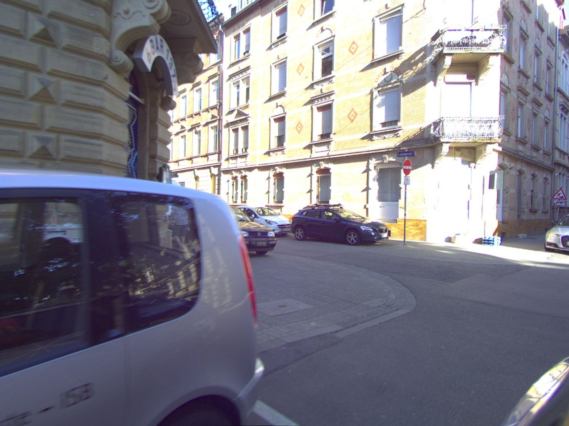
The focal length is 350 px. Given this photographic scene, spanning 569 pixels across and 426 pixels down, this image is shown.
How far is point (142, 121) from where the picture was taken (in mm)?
6481

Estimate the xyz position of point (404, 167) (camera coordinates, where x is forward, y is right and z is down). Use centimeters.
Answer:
(1348, 445, -163)

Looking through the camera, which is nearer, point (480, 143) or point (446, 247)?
point (446, 247)

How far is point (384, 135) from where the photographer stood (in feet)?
55.3

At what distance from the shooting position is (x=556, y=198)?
23.7 metres

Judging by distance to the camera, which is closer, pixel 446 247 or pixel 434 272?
pixel 434 272

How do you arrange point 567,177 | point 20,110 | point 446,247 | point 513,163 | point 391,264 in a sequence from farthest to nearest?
point 567,177 → point 513,163 → point 446,247 → point 391,264 → point 20,110

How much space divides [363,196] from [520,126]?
28.0 feet

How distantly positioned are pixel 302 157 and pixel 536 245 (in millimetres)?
11352

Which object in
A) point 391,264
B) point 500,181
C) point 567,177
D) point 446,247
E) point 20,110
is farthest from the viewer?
point 567,177

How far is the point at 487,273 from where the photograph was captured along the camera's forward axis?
838 cm

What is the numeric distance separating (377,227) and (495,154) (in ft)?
22.0

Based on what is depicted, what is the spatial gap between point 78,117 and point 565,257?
46.0 ft

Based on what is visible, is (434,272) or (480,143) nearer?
(434,272)

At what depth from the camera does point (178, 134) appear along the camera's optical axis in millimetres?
31720

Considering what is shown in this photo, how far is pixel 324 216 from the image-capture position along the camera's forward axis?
1511 centimetres

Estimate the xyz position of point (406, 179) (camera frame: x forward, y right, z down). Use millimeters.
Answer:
(13590, 4551, -1231)

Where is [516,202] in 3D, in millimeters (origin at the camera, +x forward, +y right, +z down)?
(18275, 11376, -504)

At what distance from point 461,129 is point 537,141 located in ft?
33.9

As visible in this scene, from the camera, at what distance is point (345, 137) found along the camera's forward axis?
18.5m

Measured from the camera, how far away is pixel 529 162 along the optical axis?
777 inches

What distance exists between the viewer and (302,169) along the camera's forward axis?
20657 millimetres

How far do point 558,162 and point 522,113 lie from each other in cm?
716
